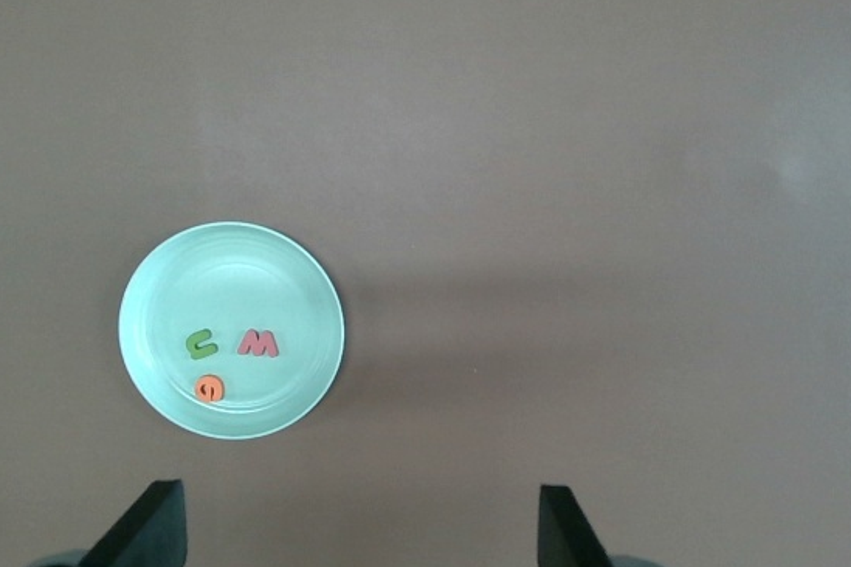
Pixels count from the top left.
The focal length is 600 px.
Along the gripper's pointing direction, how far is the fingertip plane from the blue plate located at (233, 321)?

roughly 39.0 centimeters

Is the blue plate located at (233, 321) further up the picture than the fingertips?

yes

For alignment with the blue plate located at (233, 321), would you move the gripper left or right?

left

